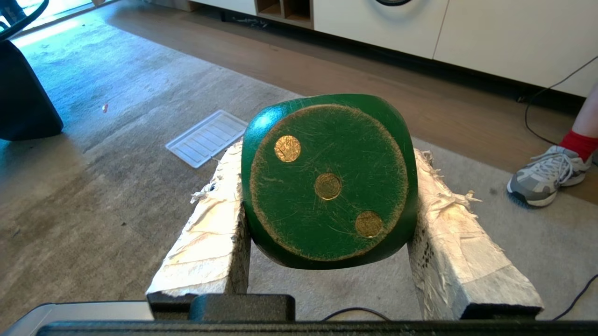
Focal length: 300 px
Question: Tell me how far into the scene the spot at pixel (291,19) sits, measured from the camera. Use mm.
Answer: roughly 1516 mm

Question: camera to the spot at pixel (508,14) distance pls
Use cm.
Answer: roughly 98.4 cm

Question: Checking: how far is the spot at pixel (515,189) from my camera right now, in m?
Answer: roughly 0.849 m

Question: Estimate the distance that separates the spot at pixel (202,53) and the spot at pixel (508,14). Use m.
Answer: roughly 1.367 m

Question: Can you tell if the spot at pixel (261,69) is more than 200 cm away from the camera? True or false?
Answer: false

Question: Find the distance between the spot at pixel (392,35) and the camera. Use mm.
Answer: roughly 1250 mm

